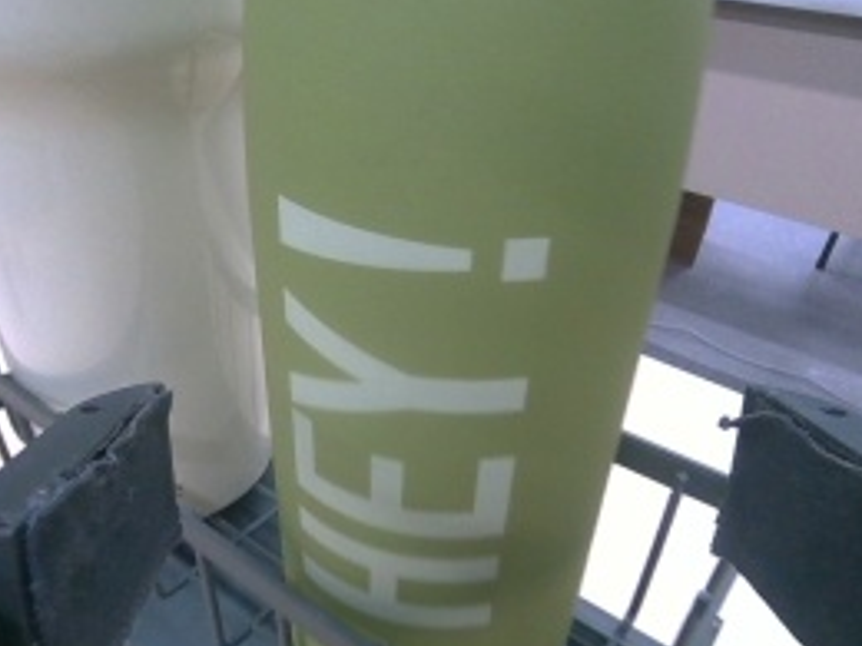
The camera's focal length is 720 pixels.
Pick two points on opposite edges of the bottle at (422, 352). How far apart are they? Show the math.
Actual span ≈ 6.0 cm
Opposite edges: (266, 352), (638, 352)
Span in pixels = 638 - 266 = 372 px
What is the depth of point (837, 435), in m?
0.079
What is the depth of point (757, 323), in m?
1.765
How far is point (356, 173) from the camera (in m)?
0.094
